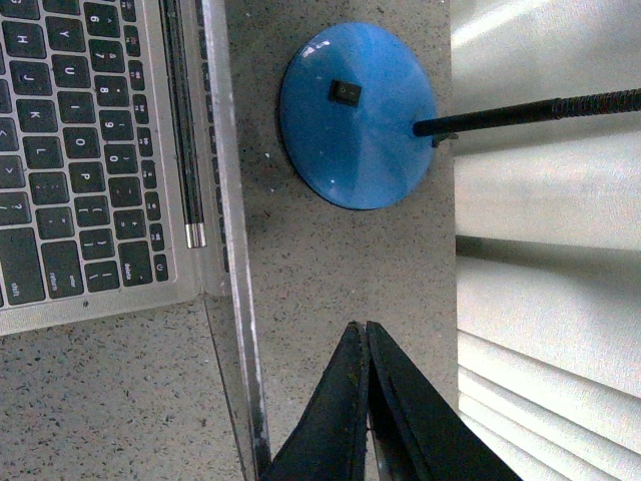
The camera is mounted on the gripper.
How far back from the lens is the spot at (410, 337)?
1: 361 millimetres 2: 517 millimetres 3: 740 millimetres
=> 1
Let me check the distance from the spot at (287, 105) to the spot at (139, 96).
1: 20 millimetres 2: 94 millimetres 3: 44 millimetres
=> 2
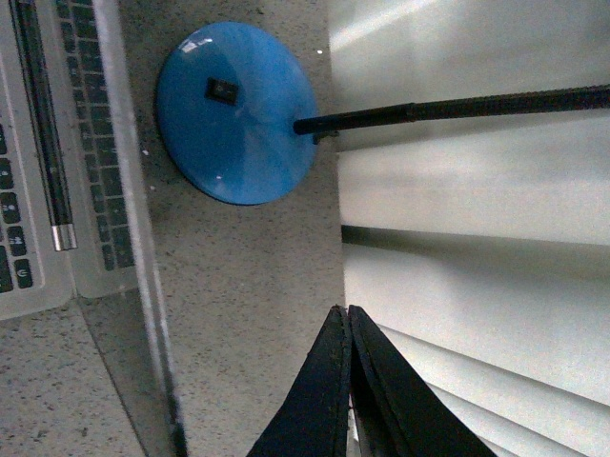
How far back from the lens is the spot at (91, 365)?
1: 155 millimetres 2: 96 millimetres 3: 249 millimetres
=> 3
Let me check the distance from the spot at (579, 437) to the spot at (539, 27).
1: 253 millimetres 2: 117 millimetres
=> 1
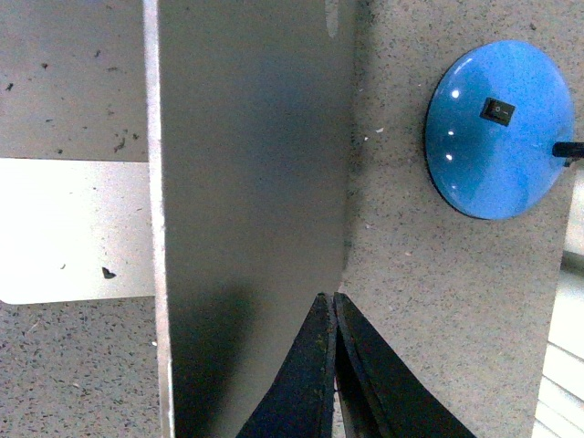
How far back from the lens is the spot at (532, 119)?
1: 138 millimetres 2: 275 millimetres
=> 2
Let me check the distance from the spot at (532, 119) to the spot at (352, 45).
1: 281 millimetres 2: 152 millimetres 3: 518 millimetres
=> 2
